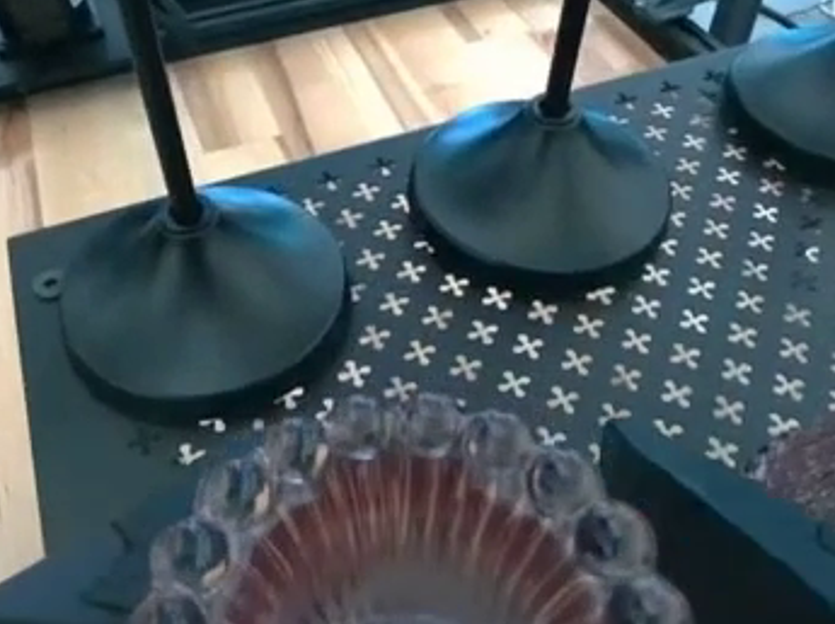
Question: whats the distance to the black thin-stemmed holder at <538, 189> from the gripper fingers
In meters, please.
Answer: 0.097

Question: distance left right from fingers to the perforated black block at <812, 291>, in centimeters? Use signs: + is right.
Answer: 9.5

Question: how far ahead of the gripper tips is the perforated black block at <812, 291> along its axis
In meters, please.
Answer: 0.083

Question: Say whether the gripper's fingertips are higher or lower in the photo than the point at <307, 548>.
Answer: higher

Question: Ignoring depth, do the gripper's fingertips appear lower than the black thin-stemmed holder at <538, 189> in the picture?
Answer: yes

